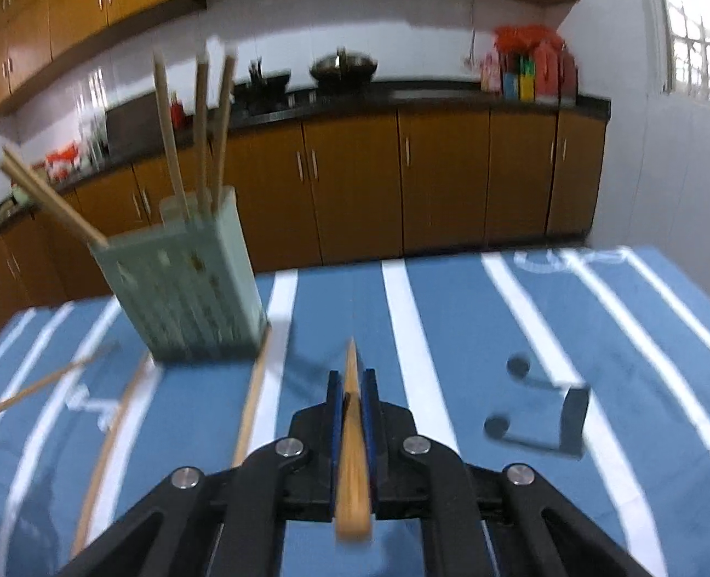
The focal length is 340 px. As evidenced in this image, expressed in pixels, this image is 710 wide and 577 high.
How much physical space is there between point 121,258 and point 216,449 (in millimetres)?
170

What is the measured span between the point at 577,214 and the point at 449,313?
1710 mm

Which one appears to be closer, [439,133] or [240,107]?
[439,133]

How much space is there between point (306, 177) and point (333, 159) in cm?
13.5

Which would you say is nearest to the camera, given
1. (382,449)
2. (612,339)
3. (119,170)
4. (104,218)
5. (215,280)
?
(382,449)

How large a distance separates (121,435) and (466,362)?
1.042 ft

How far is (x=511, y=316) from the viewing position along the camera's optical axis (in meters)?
0.323

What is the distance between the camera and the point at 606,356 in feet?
0.841

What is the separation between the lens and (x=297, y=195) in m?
1.352

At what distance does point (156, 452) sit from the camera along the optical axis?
8.49 inches

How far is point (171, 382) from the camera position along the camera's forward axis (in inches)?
11.05

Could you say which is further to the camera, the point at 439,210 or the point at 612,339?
the point at 439,210

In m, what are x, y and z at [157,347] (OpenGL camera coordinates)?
(-0.196, -0.057, -0.290)

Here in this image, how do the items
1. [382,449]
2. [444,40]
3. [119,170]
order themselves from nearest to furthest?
[382,449] < [119,170] < [444,40]

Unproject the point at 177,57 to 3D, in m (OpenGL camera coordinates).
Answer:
(-0.971, 1.288, -1.346)

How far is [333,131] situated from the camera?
4.019 feet

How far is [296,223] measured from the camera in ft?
4.674

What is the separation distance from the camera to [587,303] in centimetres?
32.6

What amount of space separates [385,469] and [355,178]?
1.366 meters

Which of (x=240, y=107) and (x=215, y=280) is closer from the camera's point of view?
(x=215, y=280)

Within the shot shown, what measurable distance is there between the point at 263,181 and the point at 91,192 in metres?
0.853

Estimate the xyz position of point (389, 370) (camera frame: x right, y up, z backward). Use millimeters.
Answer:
(30, -70, -280)

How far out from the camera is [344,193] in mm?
1374
